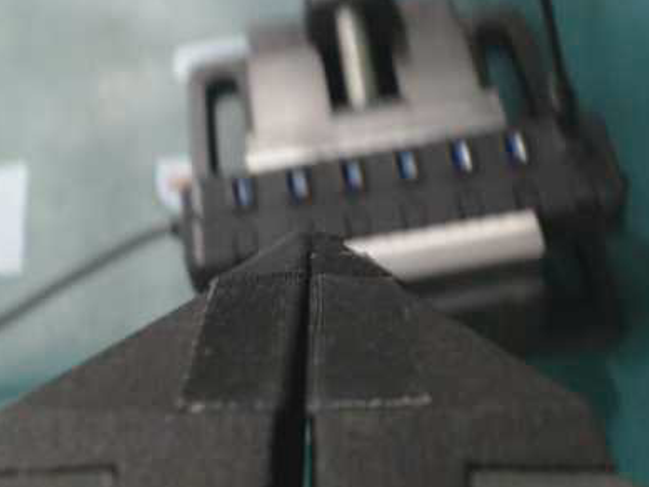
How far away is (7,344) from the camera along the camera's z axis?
44.3 cm

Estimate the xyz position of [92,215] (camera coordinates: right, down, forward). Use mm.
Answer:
(-102, -12, 479)

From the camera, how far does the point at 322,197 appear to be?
1.309ft

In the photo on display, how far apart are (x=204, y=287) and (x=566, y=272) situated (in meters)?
0.145

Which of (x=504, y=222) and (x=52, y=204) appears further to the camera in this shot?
(x=52, y=204)

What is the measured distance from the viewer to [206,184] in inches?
16.07

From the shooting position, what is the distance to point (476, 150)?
40.6cm

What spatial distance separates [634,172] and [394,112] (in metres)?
0.113

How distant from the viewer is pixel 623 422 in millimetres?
392

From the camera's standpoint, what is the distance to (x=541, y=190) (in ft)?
1.282

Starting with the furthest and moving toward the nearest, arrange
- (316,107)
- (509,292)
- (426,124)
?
1. (316,107)
2. (426,124)
3. (509,292)

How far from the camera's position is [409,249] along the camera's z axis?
1.249ft

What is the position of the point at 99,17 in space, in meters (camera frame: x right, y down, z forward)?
(-0.115, -0.116, 0.556)

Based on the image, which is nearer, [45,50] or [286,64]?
[286,64]

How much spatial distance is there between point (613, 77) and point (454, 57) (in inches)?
3.09

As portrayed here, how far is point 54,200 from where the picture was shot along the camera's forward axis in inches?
19.15

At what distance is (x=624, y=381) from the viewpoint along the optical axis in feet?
1.318

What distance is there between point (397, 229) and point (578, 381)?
0.091 meters

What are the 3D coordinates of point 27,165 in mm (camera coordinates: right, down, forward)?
(-137, -36, 501)

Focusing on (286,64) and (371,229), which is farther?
(286,64)

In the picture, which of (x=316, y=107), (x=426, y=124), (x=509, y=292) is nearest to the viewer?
(x=509, y=292)

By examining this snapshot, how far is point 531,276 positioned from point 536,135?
6.0 centimetres

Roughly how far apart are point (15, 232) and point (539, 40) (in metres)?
0.257
